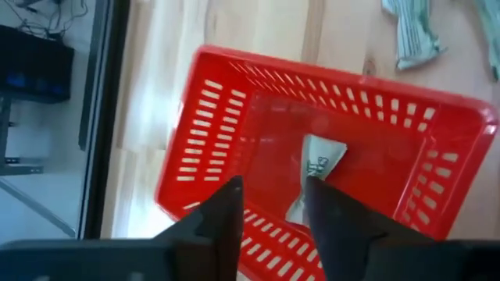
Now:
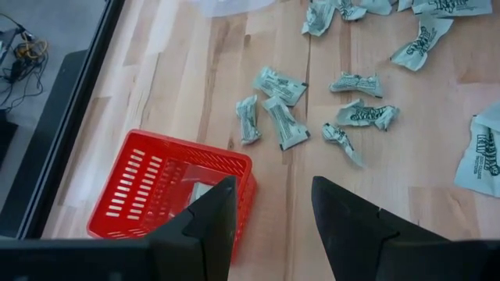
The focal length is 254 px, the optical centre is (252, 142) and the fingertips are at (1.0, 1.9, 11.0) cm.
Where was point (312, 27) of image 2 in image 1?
out of view
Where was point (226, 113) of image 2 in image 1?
[356, 10]
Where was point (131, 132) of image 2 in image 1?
[201, 51]
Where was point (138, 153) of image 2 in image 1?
[213, 86]
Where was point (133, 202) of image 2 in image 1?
[210, 159]
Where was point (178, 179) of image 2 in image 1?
[274, 123]
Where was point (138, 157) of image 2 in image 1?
[213, 92]
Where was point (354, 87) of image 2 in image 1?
out of view
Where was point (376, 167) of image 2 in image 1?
out of view
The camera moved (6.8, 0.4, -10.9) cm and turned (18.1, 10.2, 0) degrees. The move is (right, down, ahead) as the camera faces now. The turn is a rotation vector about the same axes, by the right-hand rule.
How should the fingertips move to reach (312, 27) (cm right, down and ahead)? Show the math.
In image 1: out of view, so can't triangulate
Estimated depth ≈ 28.8 cm
Right of the camera ≈ 6.8 cm
Down from the camera ≈ -13.2 cm
From the fingertips = (right, down, depth) - fingertips = (6.8, -13.2, 28.8) - (1.0, 1.9, 11.0) = (5.8, -15.1, 17.8) cm
Between the fingers? no
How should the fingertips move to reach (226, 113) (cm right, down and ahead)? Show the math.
In image 1: (356, 10)
Lens distortion: small
Without the rotation = (356, 10) rotated by (-18.1, -10.2, 0) degrees = (299, 104)
Disparity in x = 299 - 226 = 73 px
Pixels from centre = 299 - 252 = 47 px
Depth = (focal length * move right - pixels from centre * move ahead) / disparity = (254 * 6.8 - 47 * (-10.9)) / 73 = (1727.2 - (-512.3)) / 73 = 2239.5 / 73 = 30.7 cm
Right of the camera = (x - centre x) * depth / focal length = (226 - 252) * 30.7 / 254 = -3.1 cm
Down from the camera = (y - centre y) * depth / focal length = (113 - 142) * 30.7 / 254 = -3.5 cm
From the fingertips = (right, down, depth) - fingertips = (-3.1, -3.5, 30.7) - (1.0, 1.9, 11.0) = (-4.1, -5.4, 19.7) cm
Between the fingers? no
